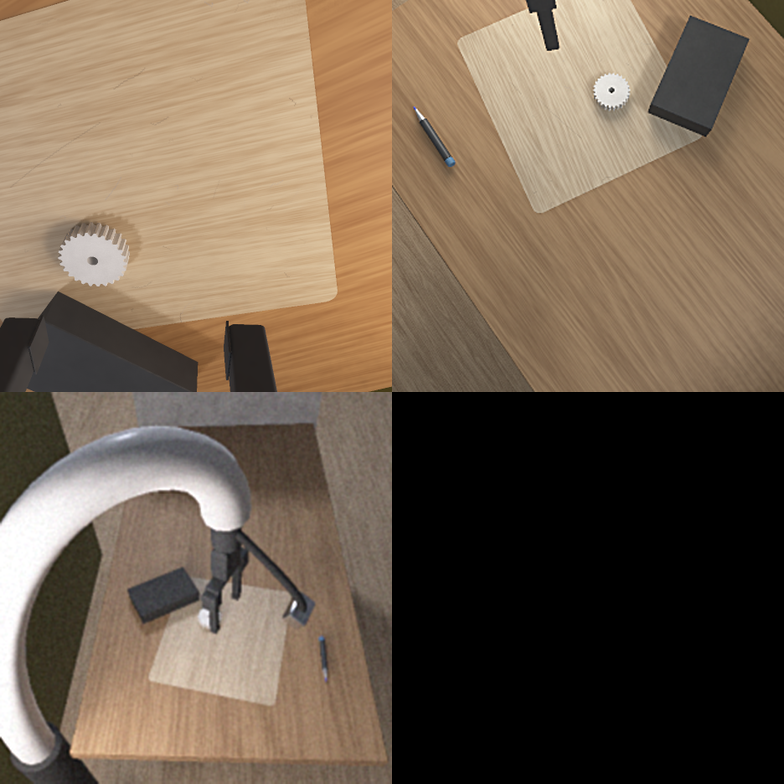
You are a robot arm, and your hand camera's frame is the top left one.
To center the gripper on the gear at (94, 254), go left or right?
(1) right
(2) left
(2)
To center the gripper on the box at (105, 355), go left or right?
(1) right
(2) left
(2)
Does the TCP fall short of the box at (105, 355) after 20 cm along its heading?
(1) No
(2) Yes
(1)
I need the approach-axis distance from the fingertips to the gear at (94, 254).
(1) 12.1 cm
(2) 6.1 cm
(1)
